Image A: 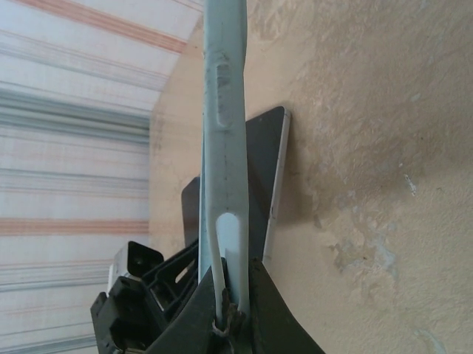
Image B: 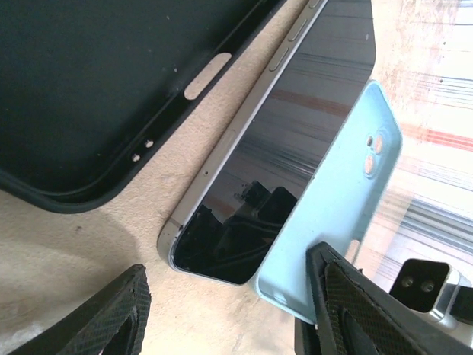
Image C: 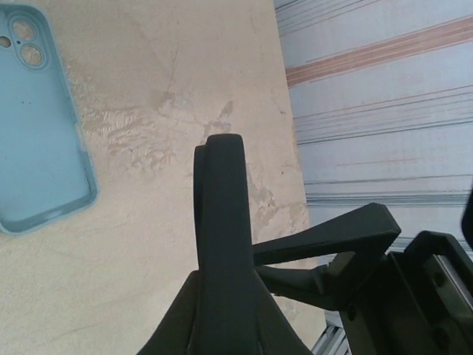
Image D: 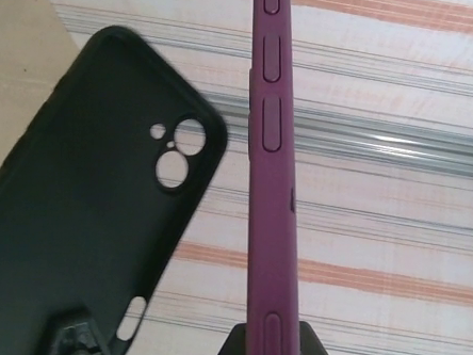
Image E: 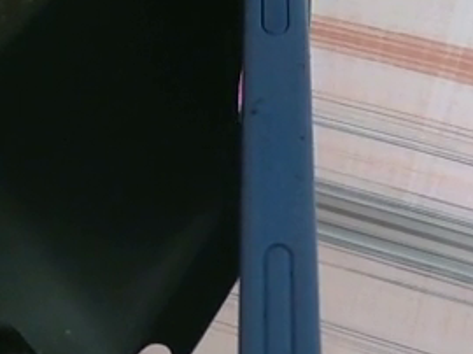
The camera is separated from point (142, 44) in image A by 517 millimeters.
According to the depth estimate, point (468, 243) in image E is 803 millimeters from the camera.
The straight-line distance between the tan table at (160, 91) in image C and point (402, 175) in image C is 397 millimeters.
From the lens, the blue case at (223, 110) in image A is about 71 millimeters away.
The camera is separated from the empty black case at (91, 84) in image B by 64 millimeters.
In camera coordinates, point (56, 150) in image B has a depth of 64 millimeters.
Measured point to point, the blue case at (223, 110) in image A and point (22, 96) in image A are 724 millimeters apart.
